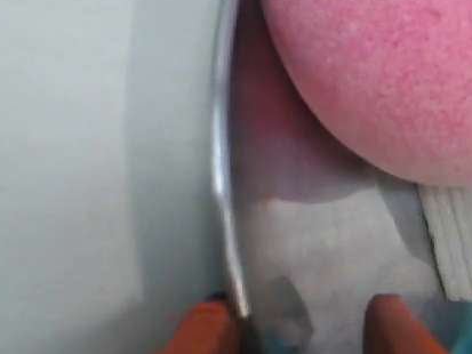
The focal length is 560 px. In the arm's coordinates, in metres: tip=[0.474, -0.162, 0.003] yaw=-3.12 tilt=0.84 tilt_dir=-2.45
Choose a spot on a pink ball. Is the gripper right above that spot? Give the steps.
Pink ball: pixel (450, 51)
Spot straight below the gripper: (305, 335)
Gap right in the picture ≈ -0.004 m
Gap up in the picture ≈ 0.050 m
Picture right, in the arm's axes = (cos(yaw), sin(yaw)) = (cos(-3.12), sin(-3.12)) = (-1.000, -0.022)
Picture up, in the arm's axes = (-sin(yaw), cos(yaw)) = (0.022, -1.000)
Move = gap right · picture right + gap up · picture up = -0.004 · (-1.000, -0.022) + 0.050 · (0.022, -1.000) = (0.005, -0.050) m
Target = tip + move = (0.474, -0.162) + (0.005, -0.050) = (0.479, -0.212) m
Distance to move = √(0.005² + (-0.050)²) = 0.050 m
Lined up (within 0.02 m)? 0.050 ≥ 0.02, so no
